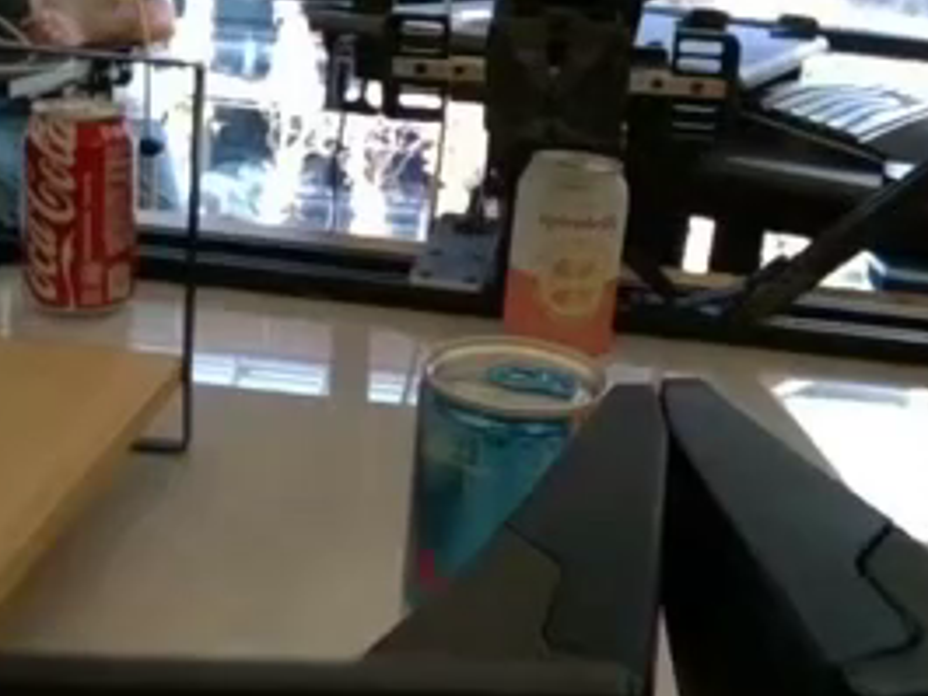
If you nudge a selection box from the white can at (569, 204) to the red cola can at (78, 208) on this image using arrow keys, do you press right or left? left
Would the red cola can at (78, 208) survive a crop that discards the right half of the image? yes
